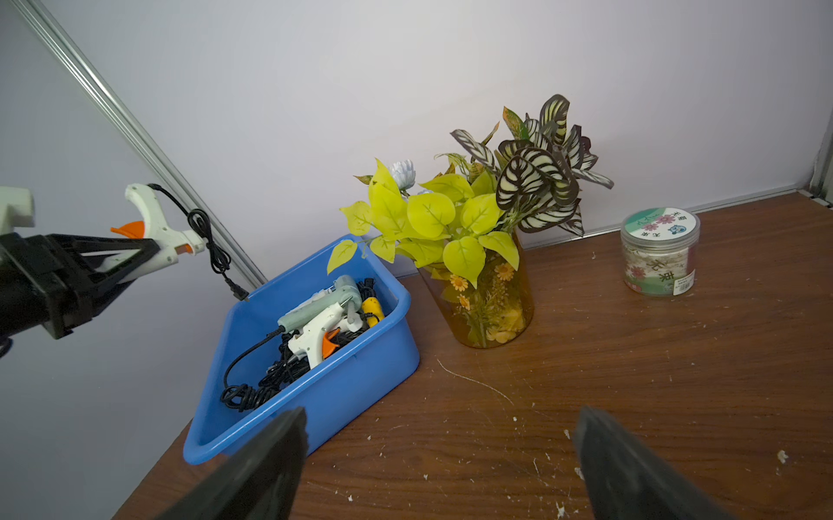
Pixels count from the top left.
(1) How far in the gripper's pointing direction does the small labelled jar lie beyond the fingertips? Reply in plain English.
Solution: Ignoring sideways offset, the small labelled jar is ahead of the fingertips along the gripper's pointing direction by 0.291 m.
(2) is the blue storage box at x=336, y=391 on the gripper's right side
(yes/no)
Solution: no
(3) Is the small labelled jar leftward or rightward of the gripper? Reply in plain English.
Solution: The small labelled jar is positioned to the gripper's right.
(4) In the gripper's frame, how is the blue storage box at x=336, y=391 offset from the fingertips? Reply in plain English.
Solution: In the gripper frame, the offset from the fingertips to the blue storage box at x=336, y=391 is 0.134 m to the left, 0.235 m down and 0.217 m forward.
